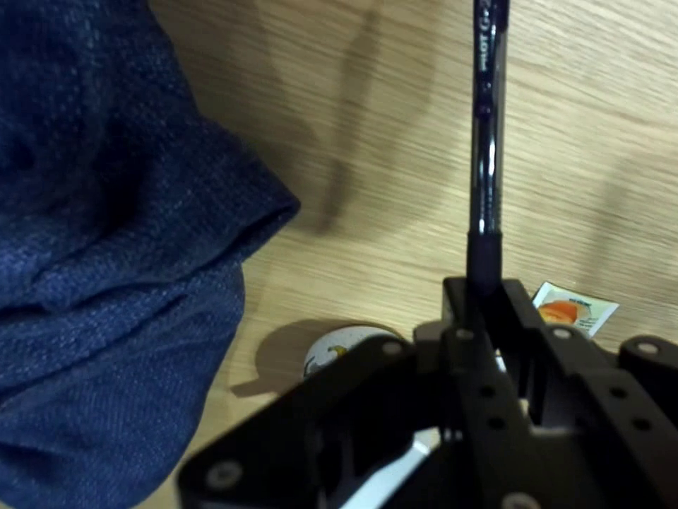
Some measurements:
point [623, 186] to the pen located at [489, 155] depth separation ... 127 mm
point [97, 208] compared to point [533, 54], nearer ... point [97, 208]
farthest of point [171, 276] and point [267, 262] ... point [267, 262]
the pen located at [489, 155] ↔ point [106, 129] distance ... 125 mm
